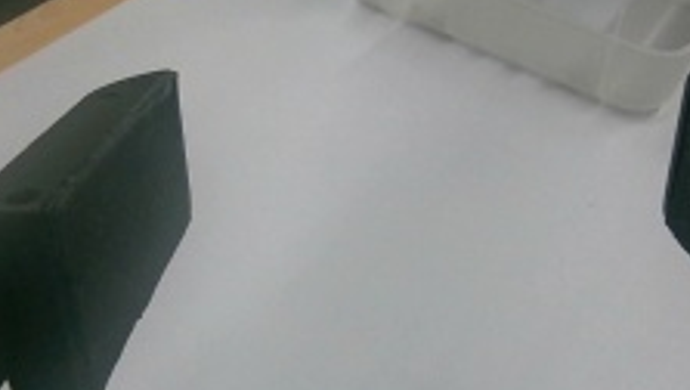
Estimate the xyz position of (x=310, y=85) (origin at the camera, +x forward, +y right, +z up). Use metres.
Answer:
(0.402, -0.020, 0.066)

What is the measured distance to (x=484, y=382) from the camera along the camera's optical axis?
0.278 meters

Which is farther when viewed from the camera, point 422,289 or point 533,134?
point 533,134

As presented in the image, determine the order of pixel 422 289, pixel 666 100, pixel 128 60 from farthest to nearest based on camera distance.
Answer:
pixel 128 60, pixel 666 100, pixel 422 289

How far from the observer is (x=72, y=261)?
0.243 ft

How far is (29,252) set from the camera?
72 mm

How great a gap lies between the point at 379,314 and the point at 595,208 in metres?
0.122

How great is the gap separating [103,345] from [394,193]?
0.267m

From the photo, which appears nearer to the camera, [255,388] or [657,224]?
[255,388]

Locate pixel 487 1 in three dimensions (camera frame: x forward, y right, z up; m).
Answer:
(0.369, 0.081, 0.110)

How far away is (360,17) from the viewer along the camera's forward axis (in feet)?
1.459

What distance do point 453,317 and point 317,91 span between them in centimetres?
16.6

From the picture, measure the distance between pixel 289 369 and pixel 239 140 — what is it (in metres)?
0.140

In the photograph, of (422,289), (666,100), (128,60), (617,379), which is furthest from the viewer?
(128,60)

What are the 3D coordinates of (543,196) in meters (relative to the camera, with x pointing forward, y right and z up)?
(0.336, 0.100, -0.001)

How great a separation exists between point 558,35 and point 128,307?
318 mm

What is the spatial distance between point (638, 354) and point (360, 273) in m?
0.124

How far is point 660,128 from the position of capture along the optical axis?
361mm

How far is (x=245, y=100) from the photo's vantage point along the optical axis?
0.398 m

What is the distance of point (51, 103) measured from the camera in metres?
0.405

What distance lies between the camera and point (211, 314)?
30.7cm

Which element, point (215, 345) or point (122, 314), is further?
point (215, 345)

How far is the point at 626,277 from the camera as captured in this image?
0.304 m
